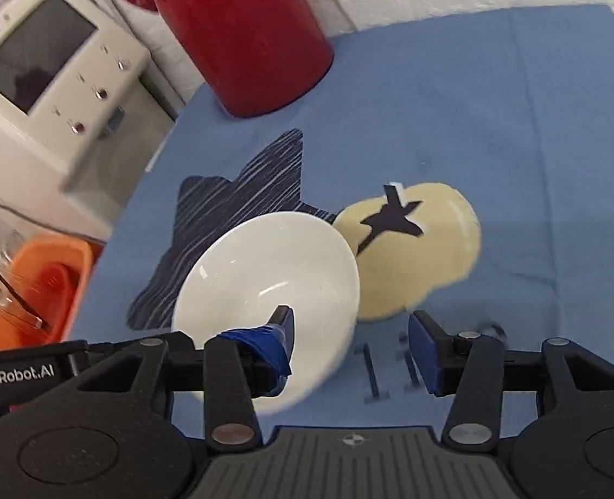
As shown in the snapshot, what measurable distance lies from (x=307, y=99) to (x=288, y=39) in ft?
0.206

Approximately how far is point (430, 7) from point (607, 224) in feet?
1.014

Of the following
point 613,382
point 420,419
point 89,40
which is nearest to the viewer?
point 613,382

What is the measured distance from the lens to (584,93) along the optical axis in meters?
0.237

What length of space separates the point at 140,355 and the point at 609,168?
268mm

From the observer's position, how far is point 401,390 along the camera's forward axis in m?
0.202

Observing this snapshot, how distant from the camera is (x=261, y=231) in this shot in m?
0.238

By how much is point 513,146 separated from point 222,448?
0.263 m

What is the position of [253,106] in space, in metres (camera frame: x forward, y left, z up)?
(0.390, 0.057, 0.144)

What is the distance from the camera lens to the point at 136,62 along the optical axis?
1.544 feet

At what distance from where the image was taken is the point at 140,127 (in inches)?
22.30

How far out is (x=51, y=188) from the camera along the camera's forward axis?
17.63 inches

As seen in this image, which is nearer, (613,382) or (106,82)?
(613,382)

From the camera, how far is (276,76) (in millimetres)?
367

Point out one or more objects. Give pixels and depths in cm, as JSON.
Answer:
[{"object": "red flask", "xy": [226, 0], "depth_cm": 31.0}, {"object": "white bowl", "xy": [269, 293], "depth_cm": 25.0}, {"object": "blue tablecloth", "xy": [573, 168], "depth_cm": 21.5}]

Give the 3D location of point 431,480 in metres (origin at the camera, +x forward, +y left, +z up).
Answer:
(0.046, -0.015, -0.031)

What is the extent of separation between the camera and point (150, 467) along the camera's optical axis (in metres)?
0.050

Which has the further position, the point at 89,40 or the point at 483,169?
the point at 89,40
